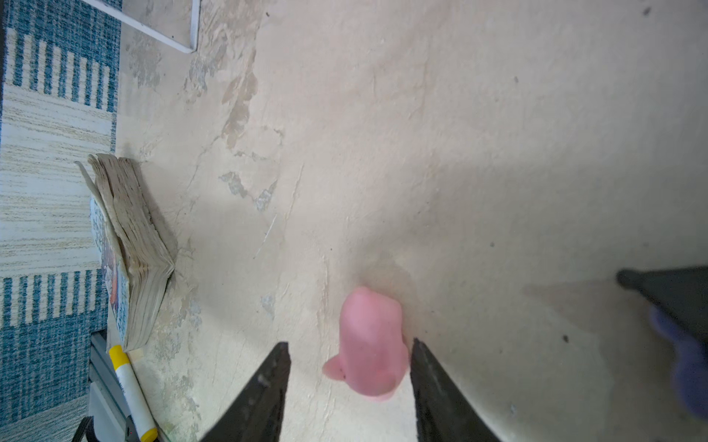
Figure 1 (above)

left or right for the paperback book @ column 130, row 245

left

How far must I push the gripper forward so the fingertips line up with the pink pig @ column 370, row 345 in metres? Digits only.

0.011

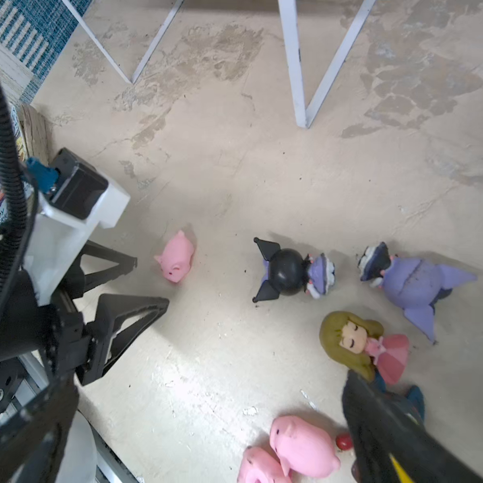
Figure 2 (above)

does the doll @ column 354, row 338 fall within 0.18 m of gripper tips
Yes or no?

Yes.

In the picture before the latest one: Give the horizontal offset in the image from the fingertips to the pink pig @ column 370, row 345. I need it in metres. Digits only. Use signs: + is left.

-0.010

